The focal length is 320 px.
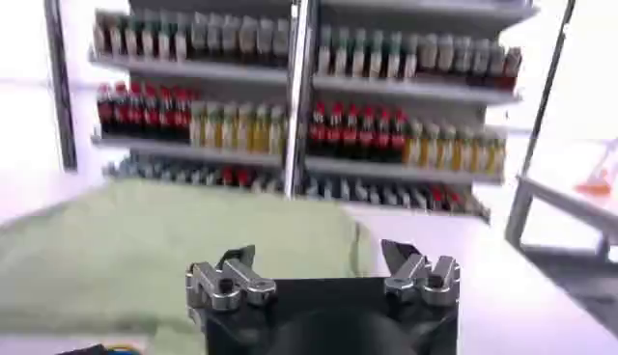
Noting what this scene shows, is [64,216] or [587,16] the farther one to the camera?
[587,16]

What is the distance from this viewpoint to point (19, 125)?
6.174 feet

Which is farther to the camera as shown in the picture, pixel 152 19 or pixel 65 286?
pixel 152 19

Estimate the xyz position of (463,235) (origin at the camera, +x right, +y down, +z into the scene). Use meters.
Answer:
(0.241, 0.083, 0.509)

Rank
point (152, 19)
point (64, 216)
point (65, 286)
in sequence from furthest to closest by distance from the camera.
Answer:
point (152, 19) → point (64, 216) → point (65, 286)

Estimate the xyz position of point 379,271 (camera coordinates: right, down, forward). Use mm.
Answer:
(83, 110, 400)

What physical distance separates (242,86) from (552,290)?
1.04m

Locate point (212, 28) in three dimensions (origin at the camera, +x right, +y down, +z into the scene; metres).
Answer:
(-0.326, -0.506, 1.037)

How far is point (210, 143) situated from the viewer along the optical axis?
3.477 feet

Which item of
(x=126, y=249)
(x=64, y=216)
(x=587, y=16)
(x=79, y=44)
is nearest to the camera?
(x=126, y=249)

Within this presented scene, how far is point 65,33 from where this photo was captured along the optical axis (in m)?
1.36

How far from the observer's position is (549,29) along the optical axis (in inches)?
65.70

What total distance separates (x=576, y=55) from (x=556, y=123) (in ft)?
1.28

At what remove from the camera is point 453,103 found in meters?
1.11

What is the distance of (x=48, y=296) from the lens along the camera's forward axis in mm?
299

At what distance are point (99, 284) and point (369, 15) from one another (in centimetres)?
111.4

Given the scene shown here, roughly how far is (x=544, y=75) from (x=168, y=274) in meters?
2.12

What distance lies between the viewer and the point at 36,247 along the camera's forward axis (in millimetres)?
361

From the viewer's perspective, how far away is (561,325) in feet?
1.12

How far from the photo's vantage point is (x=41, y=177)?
0.54 meters

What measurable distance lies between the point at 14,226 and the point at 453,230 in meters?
0.61

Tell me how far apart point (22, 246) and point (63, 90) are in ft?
4.34

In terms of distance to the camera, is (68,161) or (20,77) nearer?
(68,161)
